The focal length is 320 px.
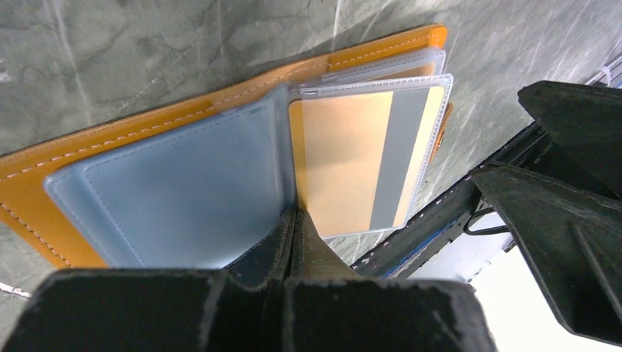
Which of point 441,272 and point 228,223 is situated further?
point 441,272

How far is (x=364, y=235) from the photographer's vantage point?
8.77 inches

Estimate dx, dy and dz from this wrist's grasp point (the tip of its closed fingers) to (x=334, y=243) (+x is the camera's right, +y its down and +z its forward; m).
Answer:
(0.022, 0.024, 0.054)

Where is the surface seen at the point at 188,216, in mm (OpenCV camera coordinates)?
(-41, 13, 107)

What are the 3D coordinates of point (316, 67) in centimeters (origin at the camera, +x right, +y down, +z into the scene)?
(0.2, -3.8, 10.9)

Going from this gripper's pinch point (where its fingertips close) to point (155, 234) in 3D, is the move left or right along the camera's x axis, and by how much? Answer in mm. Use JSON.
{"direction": "left", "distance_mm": 44}

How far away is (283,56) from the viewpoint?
102 millimetres

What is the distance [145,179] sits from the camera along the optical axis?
3.59 inches

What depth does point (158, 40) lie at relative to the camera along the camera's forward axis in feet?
0.259

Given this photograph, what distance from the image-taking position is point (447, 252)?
15.98 inches

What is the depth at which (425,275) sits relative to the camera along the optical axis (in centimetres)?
40.8

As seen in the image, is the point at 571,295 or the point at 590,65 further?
the point at 590,65

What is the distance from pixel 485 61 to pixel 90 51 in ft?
0.618

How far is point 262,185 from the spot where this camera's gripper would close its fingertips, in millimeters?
35

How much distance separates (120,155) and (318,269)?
0.060 metres

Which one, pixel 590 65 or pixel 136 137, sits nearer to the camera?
pixel 136 137

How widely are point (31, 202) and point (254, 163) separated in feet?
0.202

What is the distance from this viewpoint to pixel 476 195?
1.022 ft

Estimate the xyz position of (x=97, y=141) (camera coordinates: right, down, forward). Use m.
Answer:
(-0.055, -0.009, 0.081)

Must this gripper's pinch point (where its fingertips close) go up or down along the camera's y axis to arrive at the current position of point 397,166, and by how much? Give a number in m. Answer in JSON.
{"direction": "up", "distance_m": 0.023}

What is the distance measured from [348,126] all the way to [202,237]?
2.63 inches

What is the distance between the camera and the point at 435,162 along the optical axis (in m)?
0.221

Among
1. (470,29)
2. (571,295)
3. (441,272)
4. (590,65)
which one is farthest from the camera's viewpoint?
(441,272)

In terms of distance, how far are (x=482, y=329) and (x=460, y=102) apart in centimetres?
18.6

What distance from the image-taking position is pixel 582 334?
12.7 cm

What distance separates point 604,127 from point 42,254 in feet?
0.705

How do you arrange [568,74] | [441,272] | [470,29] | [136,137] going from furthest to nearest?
1. [441,272]
2. [568,74]
3. [470,29]
4. [136,137]
